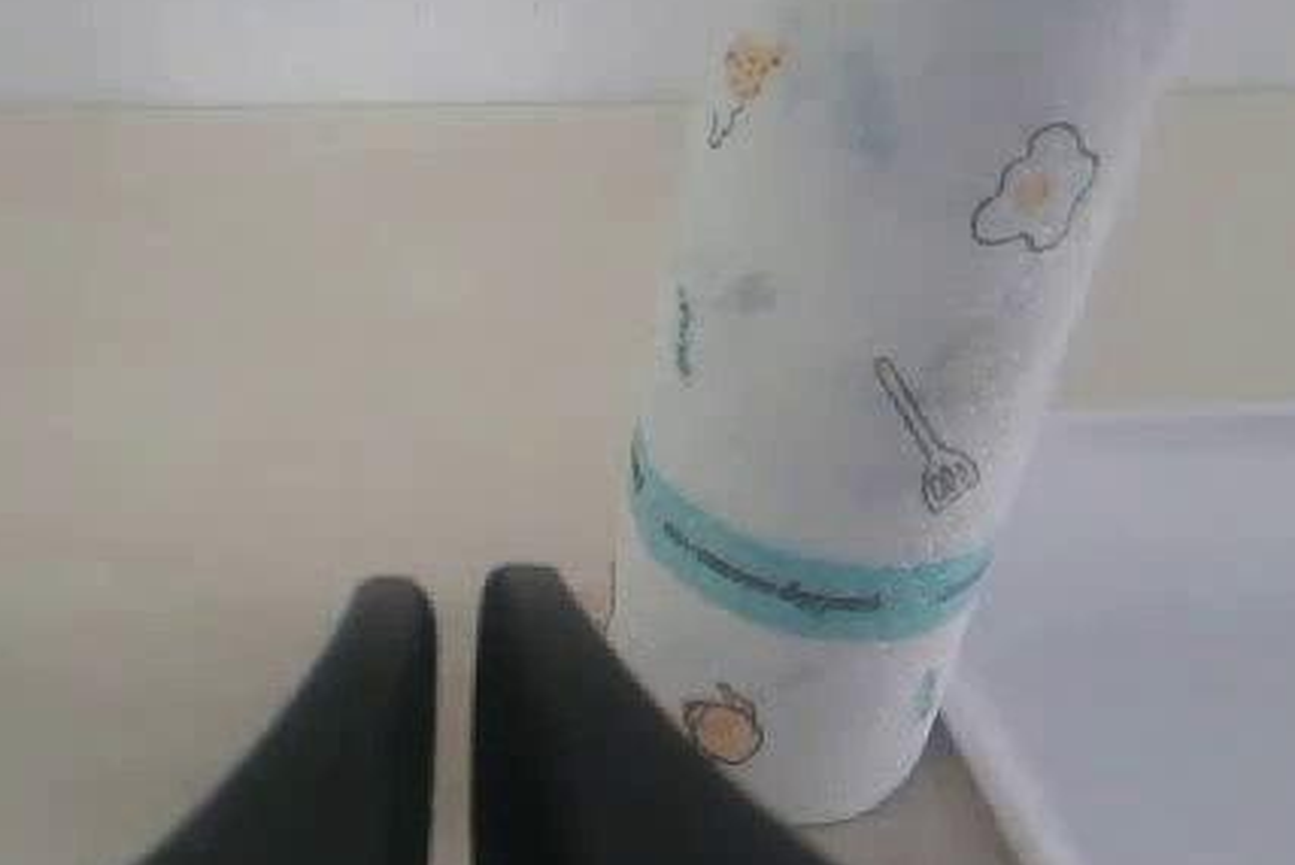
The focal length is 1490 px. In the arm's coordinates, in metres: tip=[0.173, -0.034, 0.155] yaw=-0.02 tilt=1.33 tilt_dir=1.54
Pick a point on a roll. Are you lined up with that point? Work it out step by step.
Roll: pixel (871, 326)
Spot straight below the gripper: below the image
Error right in the image ≈ 0.075 m
Error up in the image ≈ 0.145 m
Image right, in the arm's axes = (cos(yaw), sin(yaw)) = (cos(-0.02), sin(-0.02)) = (1.000, -0.020)
Image up, in the arm's axes = (-sin(yaw), cos(yaw)) = (0.020, 1.000)
Move = error right × image right + error up × image up = 0.075 × (1.000, -0.020) + 0.145 × (0.020, 1.000) = (0.078, 0.143) m
New position = tip + move = (0.173, -0.034) + (0.078, 0.143) = (0.251, 0.109) m
Distance to move = √(0.078² + 0.143²) = 0.163 m
Lined up (within 0.02 m)? 0.163 ≥ 0.02, so no
